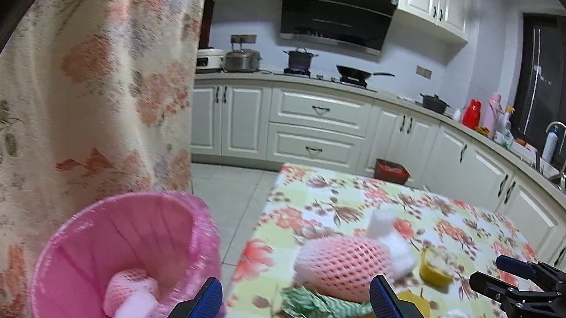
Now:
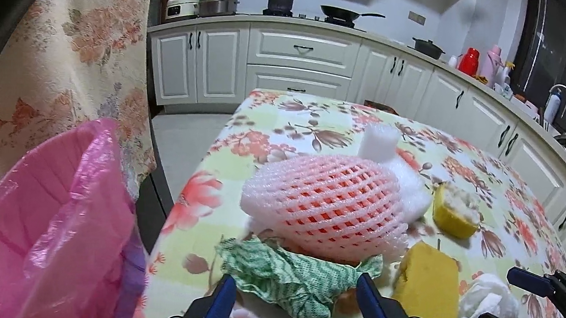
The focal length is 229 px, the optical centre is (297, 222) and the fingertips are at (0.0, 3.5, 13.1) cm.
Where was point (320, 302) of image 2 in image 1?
out of view
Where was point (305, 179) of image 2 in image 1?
[333, 254]
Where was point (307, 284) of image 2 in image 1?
[334, 312]
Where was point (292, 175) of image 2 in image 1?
[325, 250]
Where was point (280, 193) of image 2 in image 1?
[318, 261]
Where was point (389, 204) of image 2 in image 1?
[383, 267]
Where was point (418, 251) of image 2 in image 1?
[401, 295]
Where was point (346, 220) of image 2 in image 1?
[356, 278]
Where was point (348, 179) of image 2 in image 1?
[358, 254]
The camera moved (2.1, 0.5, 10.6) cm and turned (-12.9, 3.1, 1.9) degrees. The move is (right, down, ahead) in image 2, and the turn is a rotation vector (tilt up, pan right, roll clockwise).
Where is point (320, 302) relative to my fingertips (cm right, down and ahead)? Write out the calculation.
Same point in image 1: out of view, so can't triangulate
Depth by eye ≈ 12.2 cm
Right of the camera ≈ 1.3 cm
Down from the camera ≈ 4.5 cm
Offset = (right, down, depth) - fingertips = (1.3, 4.5, 12.2) - (0.0, 3.5, 13.1) = (1.3, 1.0, -0.9) cm
Between the fingers? yes
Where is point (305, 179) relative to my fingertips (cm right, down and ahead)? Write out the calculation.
Same point in image 1: (333, 254)
Lens distortion: too large to triangulate
Depth by eye ≈ 14.8 cm
Right of the camera = (x - centre x) * depth / focal length = (305 - 297) * 14.8 / 229 = 0.5 cm
Down from the camera = (y - centre y) * depth / focal length = (179 - 222) * 14.8 / 229 = -2.8 cm
Offset = (right, down, depth) - fingertips = (0.5, -2.8, 14.8) - (0.0, 3.5, 13.1) = (0.5, -6.3, 1.7) cm
Between the fingers? no
